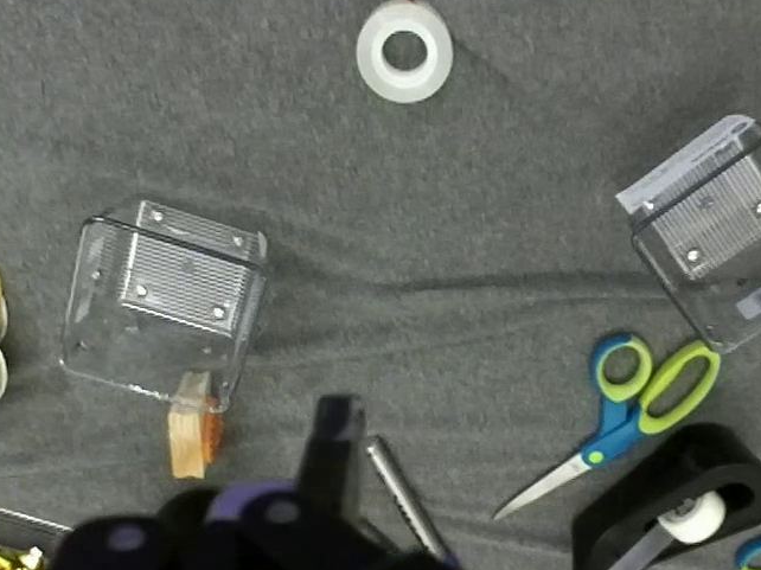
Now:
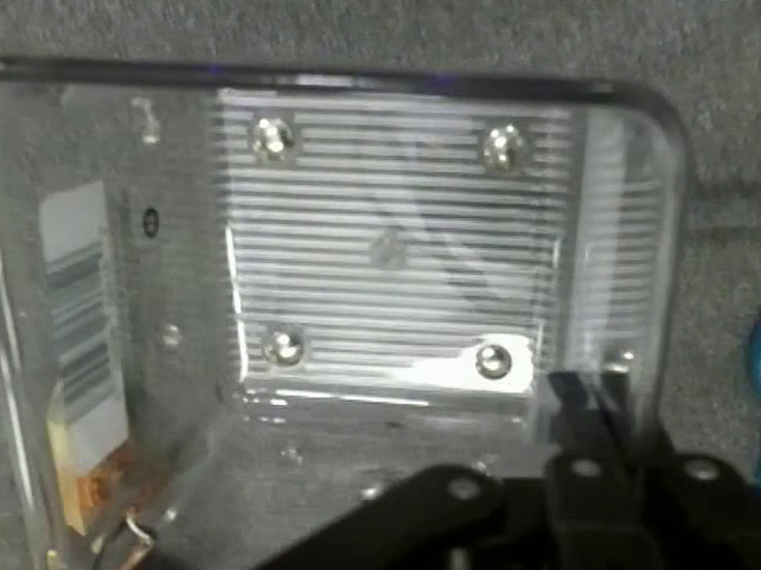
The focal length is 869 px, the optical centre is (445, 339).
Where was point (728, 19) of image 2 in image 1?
[575, 189]
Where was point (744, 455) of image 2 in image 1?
[589, 421]
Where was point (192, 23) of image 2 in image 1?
[278, 183]
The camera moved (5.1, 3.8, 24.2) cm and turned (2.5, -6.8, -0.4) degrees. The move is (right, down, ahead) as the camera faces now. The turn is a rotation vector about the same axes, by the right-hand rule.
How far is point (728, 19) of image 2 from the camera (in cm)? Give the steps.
Same point in image 1: (575, 189)
Lens distortion: small
With the camera's turn undone = (575, 189) rotated by (-2.5, 6.8, 0.4) degrees = (683, 226)
Shift in y = 226 - 19 = 207 px
Pixels from centre = 226 - 339 = -113 px
Depth = (focal length * move down - pixels from centre * move ahead) / shift = (869 * 3.8 - (-113) * 24.2) / 207 = (3302.2 - (-2734.6)) / 207 = 6036.8 / 207 = 29.2 cm
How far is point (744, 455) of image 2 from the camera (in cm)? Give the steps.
Same point in image 1: (589, 421)
Lens distortion: small
With the camera's turn undone = (589, 421) rotated by (-2.5, 6.8, 0.4) degrees = (698, 464)
Shift in x = 698 - 744 = -46 px
Pixels from centre = 698 - 445 = 253 px
Depth = (focal length * move right - pixels from centre * move ahead) / shift = (869 * 5.1 - 253 * 24.2) / (-46) = (4431.9 - 6122.6) / (-46) = -1690.7 / (-46) = 36.8 cm
